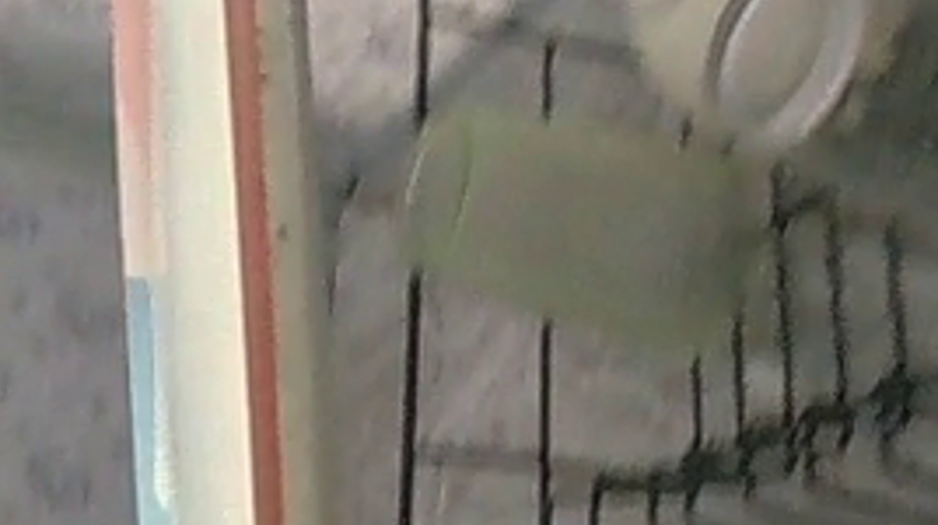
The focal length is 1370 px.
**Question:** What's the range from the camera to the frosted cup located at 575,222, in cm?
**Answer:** Around 47.1 centimetres.

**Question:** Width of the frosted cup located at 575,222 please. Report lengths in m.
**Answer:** Around 0.077 metres.

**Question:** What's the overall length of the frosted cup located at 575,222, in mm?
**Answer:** Around 127 millimetres.

